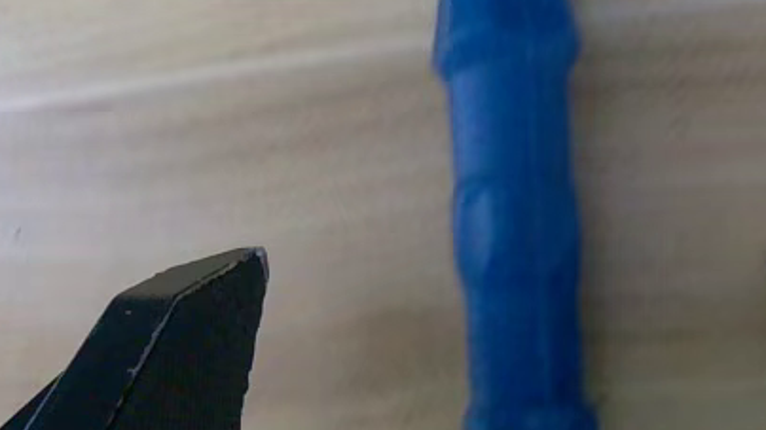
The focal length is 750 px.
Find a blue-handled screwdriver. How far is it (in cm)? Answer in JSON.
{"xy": [505, 184], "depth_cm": 10.1}
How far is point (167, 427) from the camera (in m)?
0.07
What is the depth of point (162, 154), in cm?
13.7
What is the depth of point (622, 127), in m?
0.11
